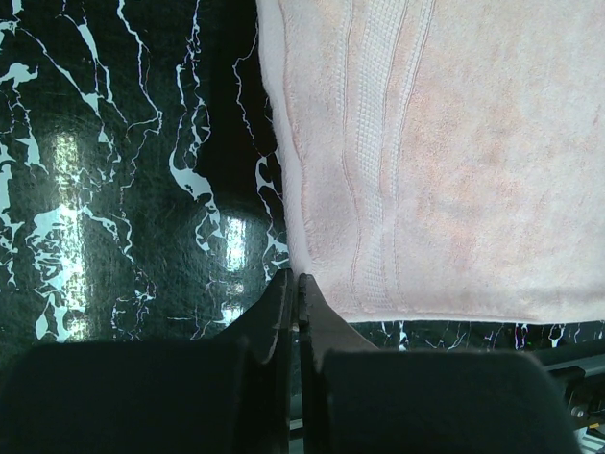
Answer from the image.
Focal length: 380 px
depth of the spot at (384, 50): 25.3 centimeters.
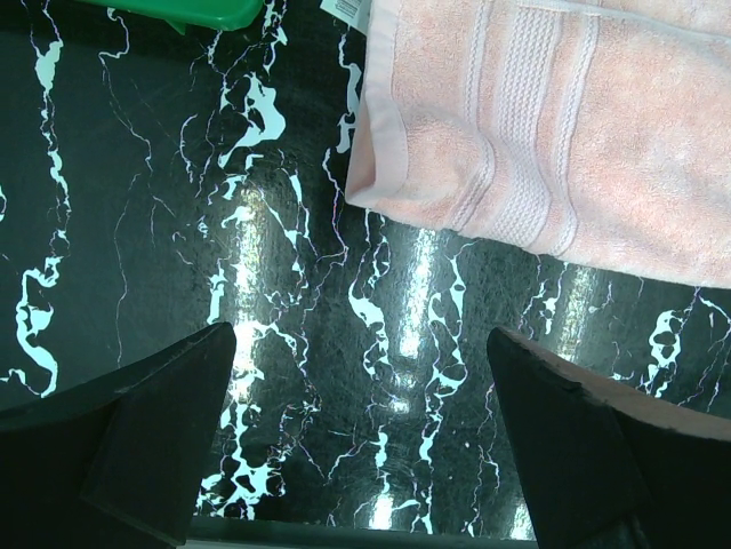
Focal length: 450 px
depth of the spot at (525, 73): 26.8 centimeters.
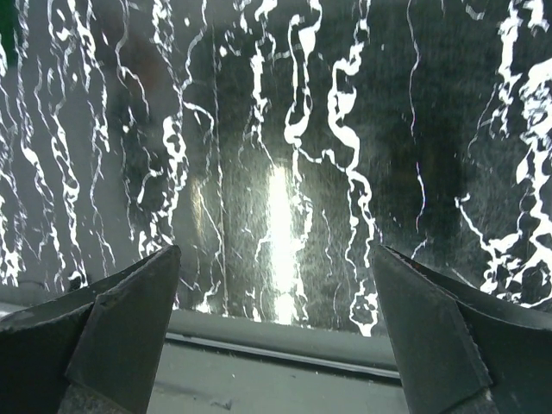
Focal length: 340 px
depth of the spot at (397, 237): 27.5 centimeters.
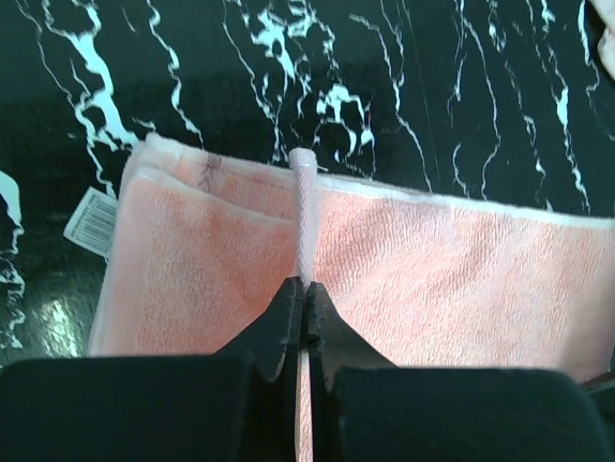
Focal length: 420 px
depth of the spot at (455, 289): 27.2 centimeters.
